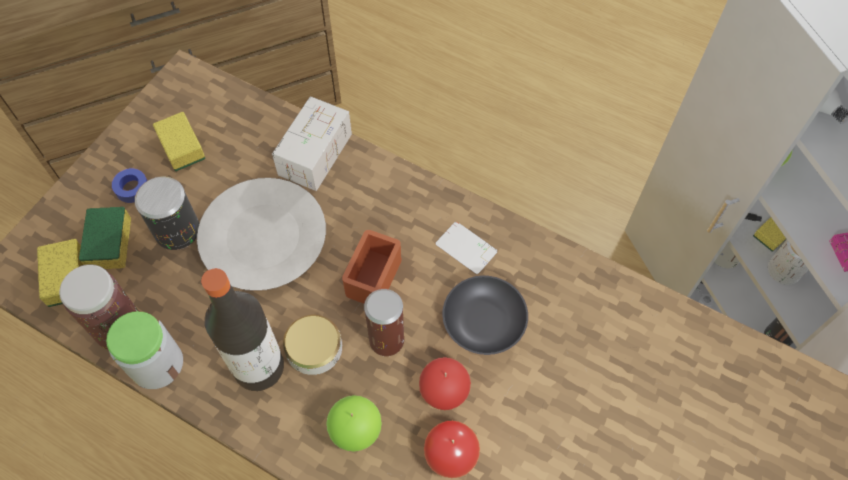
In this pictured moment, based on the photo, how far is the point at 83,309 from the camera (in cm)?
111.7

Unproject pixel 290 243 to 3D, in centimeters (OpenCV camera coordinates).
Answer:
(-21.4, 0.6, 133.0)

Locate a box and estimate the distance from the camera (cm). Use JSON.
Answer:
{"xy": [312, 143], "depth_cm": 134.7}

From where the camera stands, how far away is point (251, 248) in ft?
4.348

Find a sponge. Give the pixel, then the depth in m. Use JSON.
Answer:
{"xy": [179, 141], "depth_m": 1.384}

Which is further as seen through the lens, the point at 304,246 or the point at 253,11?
the point at 253,11

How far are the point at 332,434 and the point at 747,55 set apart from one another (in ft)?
3.472

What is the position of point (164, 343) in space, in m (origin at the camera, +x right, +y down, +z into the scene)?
(-0.360, 0.143, 1.148)

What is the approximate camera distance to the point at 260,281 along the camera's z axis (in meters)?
1.288

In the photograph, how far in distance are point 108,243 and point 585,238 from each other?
4.688ft

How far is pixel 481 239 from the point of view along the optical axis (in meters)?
1.338

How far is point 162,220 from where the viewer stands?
1.240 metres

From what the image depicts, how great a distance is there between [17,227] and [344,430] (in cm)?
65.7

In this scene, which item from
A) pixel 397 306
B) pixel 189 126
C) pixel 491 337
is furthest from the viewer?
pixel 189 126

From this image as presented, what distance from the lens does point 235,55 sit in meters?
2.210

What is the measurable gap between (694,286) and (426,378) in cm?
115.5

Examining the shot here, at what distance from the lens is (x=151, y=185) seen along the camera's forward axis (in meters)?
1.256

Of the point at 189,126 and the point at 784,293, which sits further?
the point at 784,293

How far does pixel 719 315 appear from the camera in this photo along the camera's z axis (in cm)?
127.8
